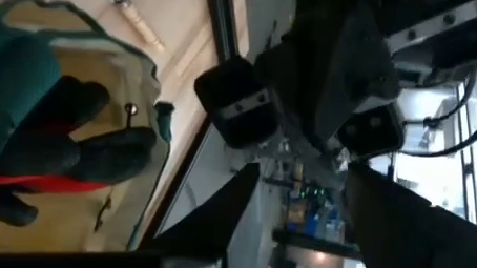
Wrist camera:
Robot, how far forward along the gripper's axis is the red-and-black glove at [44, 163] from your fingertips in mm? A rough figure will do. Answer: 49 mm.
Which way, and how far, should the hand shift sideways to be centered on the red-and-black glove at [44, 163] in mm? A rough figure will do. Answer: 122 mm left.
